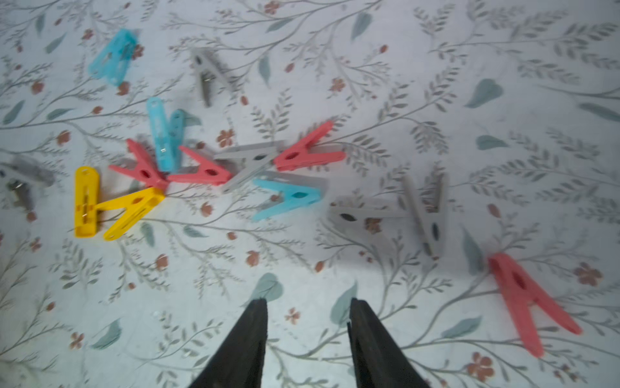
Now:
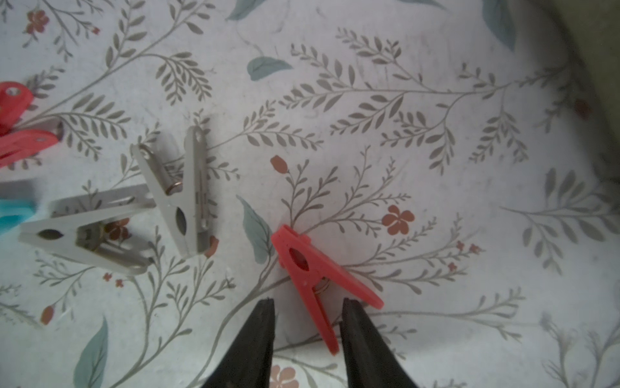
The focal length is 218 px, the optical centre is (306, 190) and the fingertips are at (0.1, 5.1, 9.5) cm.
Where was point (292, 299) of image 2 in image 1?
[495, 308]
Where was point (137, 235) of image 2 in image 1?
[385, 231]
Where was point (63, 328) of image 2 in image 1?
[328, 279]
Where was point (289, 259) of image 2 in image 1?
[511, 278]
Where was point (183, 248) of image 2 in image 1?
[428, 249]
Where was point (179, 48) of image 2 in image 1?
[428, 118]
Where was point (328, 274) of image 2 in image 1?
[542, 297]
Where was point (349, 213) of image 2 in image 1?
[546, 258]
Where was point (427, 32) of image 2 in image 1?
out of view
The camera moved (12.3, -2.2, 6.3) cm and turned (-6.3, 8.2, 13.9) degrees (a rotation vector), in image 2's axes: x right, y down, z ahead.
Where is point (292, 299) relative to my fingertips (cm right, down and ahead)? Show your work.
Same point in image 1: (495, 308)
Lens distortion: small
Without the rotation = (495, 308) rotated by (6.3, -8.2, -13.9) degrees = (457, 231)
Shift in x = 457 − 292 = 165 px
Pixels from centre = 457 − 306 = 151 px
Depth = (focal length × move right − pixels from centre × move ahead) / shift = (218 × 12.3 − 151 × 6.3) / 165 = (2681.4 − 951.3) / 165 = 1730.1 / 165 = 10.5 cm
Right of the camera ≈ -0.7 cm
Down from the camera ≈ 4.9 cm
From the fingertips = (right, down, depth) − fingertips = (-0.7, 4.9, 10.5) − (0.1, 5.1, 9.5) = (-0.8, -0.2, 1.0) cm
If I closed now, would that point be between the fingertips? maybe
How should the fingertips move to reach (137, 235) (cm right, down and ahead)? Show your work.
Same point in image 1: (385, 231)
Lens distortion: small
Without the rotation = (385, 231) rotated by (6.3, -8.2, -13.9) degrees = (355, 190)
Shift in x = 355 − 137 = 218 px
Pixels from centre = 355 − 306 = 49 px
Depth = (focal length × move right − pixels from centre × move ahead) / shift = (218 × 12.3 − 49 × 6.3) / 218 = (2681.4 − 308.7) / 218 = 2372.7 / 218 = 10.9 cm
Right of the camera ≈ -8.5 cm
Down from the camera ≈ 2.1 cm
From the fingertips = (right, down, depth) − fingertips = (-8.5, 2.1, 10.9) − (0.1, 5.1, 9.5) = (-8.6, -3.0, 1.4) cm
If I closed now, would that point be between the fingertips? no
